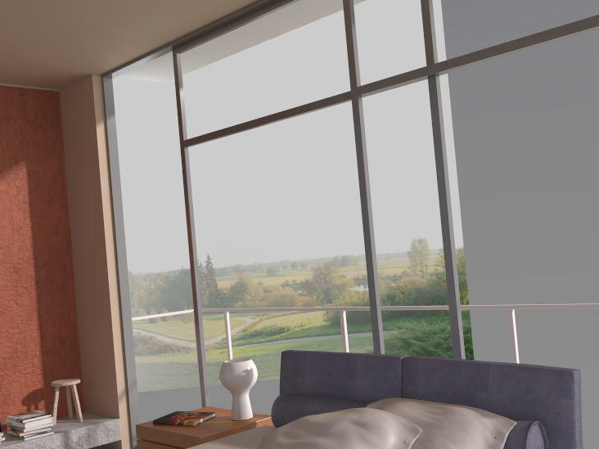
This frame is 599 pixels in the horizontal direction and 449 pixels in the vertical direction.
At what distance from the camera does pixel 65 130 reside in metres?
6.39

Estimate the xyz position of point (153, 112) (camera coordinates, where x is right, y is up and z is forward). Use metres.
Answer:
(-4.63, 3.56, 22.91)

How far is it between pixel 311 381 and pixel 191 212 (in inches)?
77.5

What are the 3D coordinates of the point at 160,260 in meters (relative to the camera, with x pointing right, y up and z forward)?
(-4.37, -1.14, 22.68)

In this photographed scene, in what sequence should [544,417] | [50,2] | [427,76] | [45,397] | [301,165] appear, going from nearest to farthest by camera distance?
[544,417] < [427,76] < [50,2] < [45,397] < [301,165]

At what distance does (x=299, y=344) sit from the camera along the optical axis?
75.5 ft

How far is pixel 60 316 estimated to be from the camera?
6234mm

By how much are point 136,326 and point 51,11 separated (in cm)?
1886

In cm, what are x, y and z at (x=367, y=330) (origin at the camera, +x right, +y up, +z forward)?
(218, -341, 2328)

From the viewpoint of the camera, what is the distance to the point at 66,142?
6.38 meters

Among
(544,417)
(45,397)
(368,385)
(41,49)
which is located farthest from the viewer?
(45,397)

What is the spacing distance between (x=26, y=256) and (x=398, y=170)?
18.5 m

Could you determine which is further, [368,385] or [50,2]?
[50,2]

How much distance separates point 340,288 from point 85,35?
61.4ft

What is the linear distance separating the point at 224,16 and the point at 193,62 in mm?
1113

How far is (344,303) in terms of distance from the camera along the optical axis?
23243 millimetres

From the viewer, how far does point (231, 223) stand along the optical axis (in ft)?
75.4

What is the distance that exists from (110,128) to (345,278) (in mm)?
17655

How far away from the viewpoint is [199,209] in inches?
902

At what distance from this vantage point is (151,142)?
22851 millimetres

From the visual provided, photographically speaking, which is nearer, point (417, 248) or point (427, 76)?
point (427, 76)

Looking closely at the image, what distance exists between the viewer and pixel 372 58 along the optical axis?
23756mm

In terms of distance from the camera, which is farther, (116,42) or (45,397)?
(45,397)
